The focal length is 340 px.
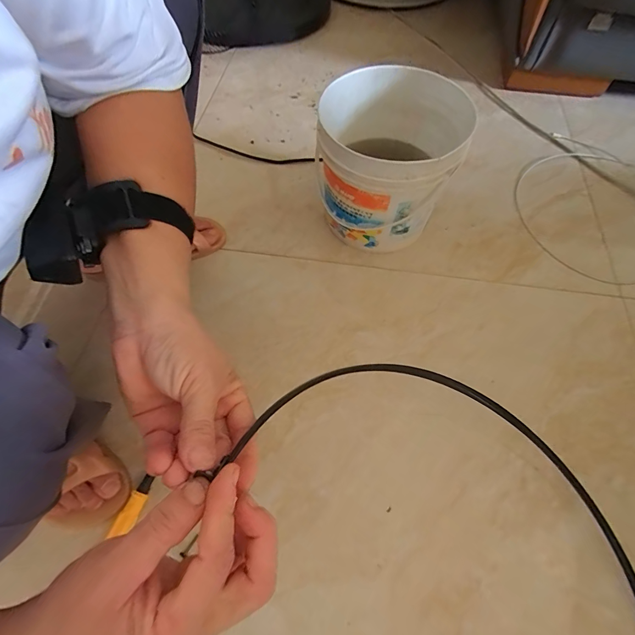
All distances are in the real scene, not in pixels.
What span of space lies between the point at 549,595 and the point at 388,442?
0.22 meters

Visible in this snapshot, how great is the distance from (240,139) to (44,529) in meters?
0.72

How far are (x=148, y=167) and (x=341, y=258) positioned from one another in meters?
0.38

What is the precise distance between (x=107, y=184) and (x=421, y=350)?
16.64 inches

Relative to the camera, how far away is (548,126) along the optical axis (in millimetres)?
738

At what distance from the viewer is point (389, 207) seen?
1.582 feet

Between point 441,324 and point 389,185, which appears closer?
point 389,185

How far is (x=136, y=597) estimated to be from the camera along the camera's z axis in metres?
0.16

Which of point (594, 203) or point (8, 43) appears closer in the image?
point (8, 43)

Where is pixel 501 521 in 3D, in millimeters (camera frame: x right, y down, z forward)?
(214, 237, 399)

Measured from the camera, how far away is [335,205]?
0.54 metres

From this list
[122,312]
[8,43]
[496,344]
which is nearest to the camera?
[8,43]

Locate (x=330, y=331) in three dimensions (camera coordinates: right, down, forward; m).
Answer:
(0.020, 0.021, 0.521)

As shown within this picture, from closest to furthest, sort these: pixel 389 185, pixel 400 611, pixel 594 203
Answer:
pixel 400 611 → pixel 389 185 → pixel 594 203

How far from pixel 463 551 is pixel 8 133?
1.689ft

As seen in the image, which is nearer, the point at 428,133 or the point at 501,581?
the point at 501,581

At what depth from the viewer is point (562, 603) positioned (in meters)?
0.36

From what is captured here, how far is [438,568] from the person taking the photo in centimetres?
37.7

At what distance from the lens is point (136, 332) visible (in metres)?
0.23

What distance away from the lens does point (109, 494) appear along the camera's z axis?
399 millimetres

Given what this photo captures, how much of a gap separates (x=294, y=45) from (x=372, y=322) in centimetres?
83.1

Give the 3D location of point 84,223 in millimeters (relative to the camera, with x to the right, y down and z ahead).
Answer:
(-166, -67, 245)

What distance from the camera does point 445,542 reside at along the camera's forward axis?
0.39 m
